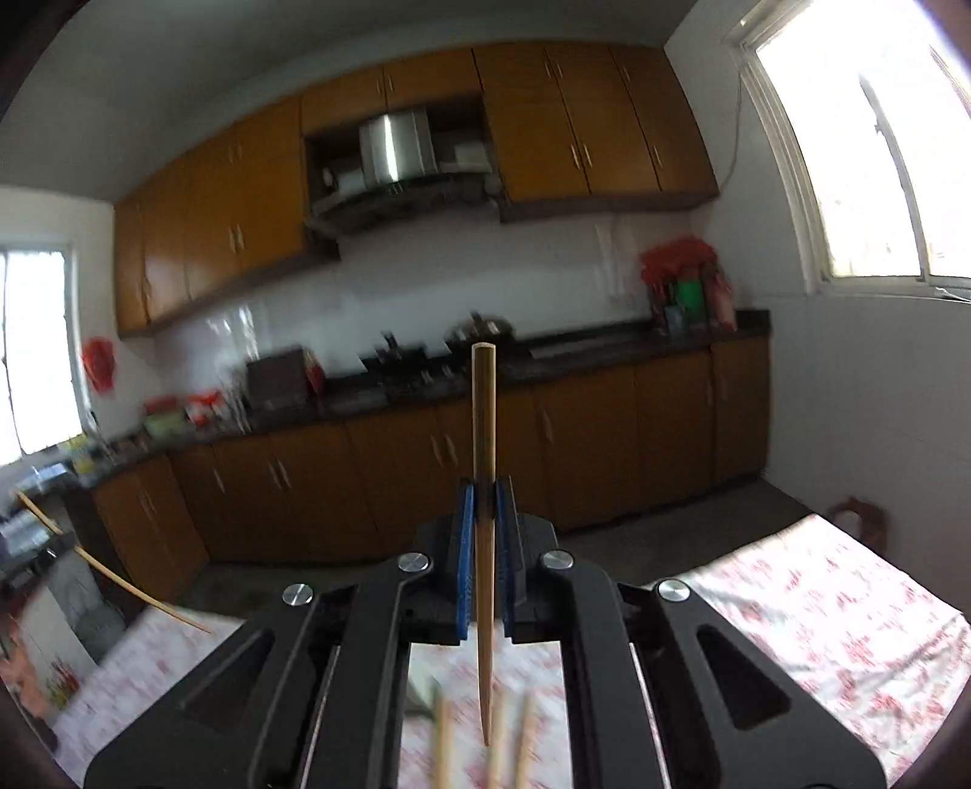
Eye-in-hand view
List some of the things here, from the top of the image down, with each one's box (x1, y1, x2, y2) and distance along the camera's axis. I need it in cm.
brown wooden cabinet: [612, 46, 719, 198]; 137.5 cm
silver range hood: [306, 109, 501, 238]; 134.5 cm
metal cooking pot: [445, 311, 515, 353]; 157.4 cm
brown wooden cabinet: [712, 336, 771, 483]; 139.6 cm
brown wooden cabinet: [635, 351, 714, 507]; 142.6 cm
brown wooden cabinet: [535, 366, 641, 530]; 143.8 cm
brown wooden cabinet: [438, 387, 553, 519]; 145.4 cm
brown wooden cabinet: [347, 407, 456, 555]; 145.1 cm
brown wooden cabinet: [269, 424, 387, 563]; 145.9 cm
brown wooden cabinet: [213, 436, 311, 563]; 151.9 cm
brown wooden cabinet: [169, 445, 248, 562]; 147.0 cm

